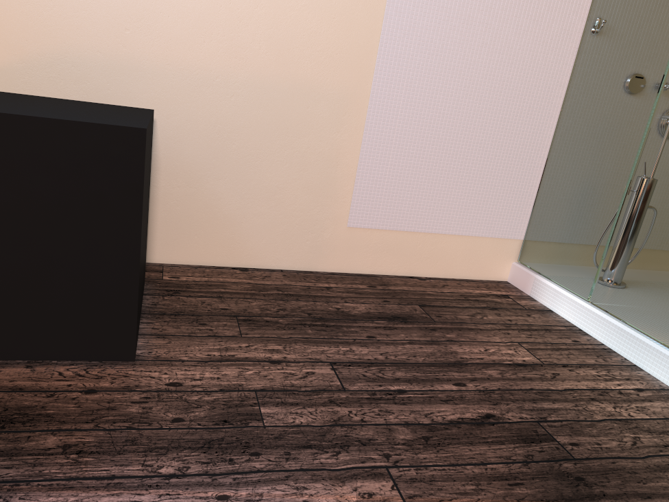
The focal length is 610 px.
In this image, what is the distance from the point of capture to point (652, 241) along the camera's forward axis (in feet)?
8.52

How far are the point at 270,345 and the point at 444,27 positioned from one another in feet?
5.94

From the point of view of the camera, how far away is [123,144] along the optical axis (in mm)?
1776

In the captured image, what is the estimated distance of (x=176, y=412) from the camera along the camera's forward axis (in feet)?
5.77

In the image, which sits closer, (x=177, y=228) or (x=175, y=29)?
(x=175, y=29)

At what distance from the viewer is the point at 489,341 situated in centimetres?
263

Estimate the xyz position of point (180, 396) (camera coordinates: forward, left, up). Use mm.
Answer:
(1845, 473, -447)

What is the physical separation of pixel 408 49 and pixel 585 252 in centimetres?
132

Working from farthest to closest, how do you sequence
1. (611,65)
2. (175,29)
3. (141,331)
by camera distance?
(611,65), (175,29), (141,331)

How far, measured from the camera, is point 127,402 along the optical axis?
178 centimetres

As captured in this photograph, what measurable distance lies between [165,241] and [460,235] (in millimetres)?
1595

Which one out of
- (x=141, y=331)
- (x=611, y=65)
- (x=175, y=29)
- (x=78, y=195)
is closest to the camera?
(x=78, y=195)

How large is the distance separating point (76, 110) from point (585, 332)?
2.39 m

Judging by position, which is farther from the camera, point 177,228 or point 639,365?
point 177,228

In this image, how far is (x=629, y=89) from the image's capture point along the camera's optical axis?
2.83m

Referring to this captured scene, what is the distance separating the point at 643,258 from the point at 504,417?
3.71ft

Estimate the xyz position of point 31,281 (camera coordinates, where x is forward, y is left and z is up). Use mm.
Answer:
(1840, 923, -93)

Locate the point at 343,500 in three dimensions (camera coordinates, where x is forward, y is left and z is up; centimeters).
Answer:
(149, -2, -62)

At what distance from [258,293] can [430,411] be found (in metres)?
1.13

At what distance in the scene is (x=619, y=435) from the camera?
198 cm

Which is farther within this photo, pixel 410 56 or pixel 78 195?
pixel 410 56

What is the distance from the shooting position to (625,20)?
115 inches

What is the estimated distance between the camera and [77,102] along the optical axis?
7.70 feet
